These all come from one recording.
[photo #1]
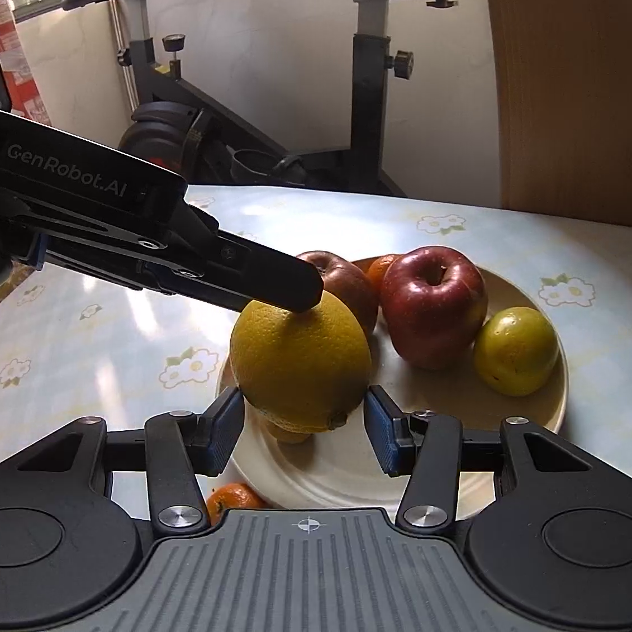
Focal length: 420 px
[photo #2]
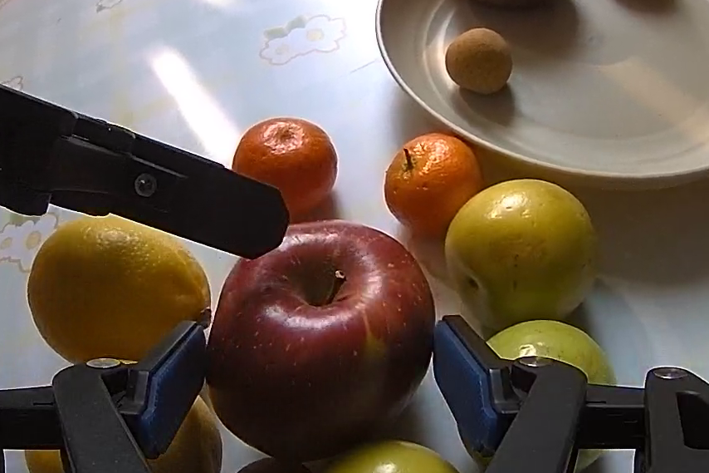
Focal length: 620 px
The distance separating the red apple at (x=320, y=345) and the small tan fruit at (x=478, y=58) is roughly 0.153 meters.
